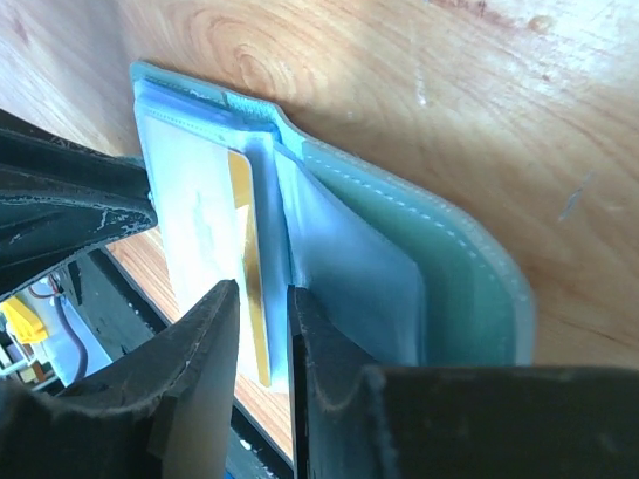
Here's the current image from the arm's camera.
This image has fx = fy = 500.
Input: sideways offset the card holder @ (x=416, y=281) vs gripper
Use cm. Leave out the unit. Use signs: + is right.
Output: 3.3
